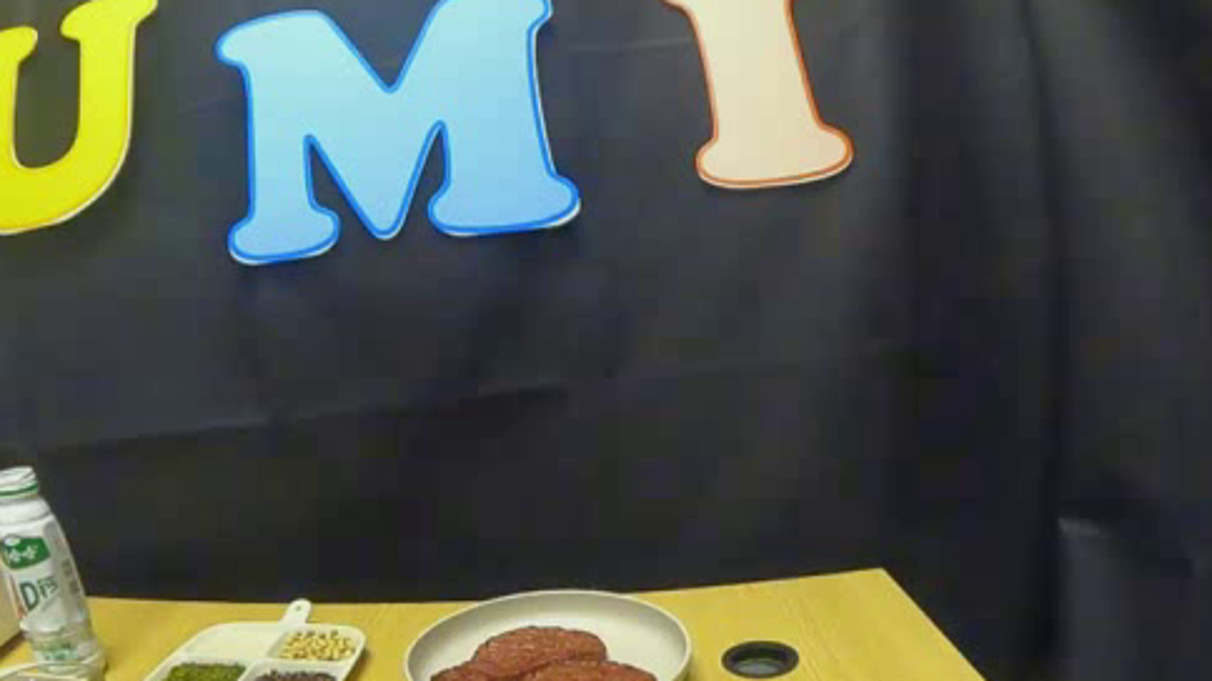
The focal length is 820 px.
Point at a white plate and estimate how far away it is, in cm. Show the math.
Position in the image: (634, 627)
Endpoints: (406, 667), (687, 667)
Size in pixels = 687 - 406 = 281 px
Physical size ≈ 19.7 cm
Distance from the camera = focal length × physical size / size in pixels = 820 × 19.7 / 281 = 57.5 cm
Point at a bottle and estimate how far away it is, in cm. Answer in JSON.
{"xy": [46, 589], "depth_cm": 54.1}
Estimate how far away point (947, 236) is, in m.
0.74
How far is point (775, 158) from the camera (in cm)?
74.8
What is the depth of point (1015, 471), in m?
0.75
